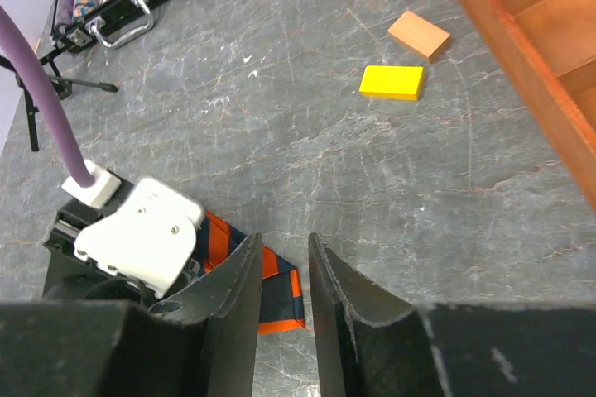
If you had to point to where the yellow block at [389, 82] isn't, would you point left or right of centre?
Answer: Left.
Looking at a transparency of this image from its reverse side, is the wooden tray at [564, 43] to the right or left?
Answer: Left.
